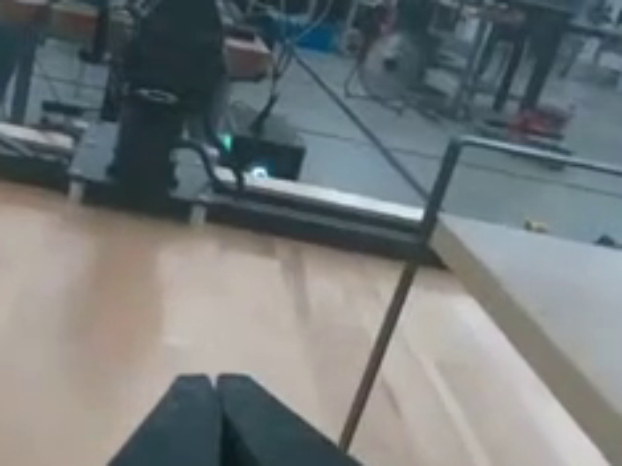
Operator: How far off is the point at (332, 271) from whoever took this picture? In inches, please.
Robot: Looks like 27.6in.
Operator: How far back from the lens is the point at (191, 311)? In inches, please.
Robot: 22.2in or so.
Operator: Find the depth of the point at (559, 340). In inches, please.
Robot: I'd say 11.0in.
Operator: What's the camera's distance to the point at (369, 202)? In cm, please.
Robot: The depth is 87.1cm.
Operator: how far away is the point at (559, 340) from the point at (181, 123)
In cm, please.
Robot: ~49.6cm
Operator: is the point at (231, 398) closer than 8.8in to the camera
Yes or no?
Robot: Yes.
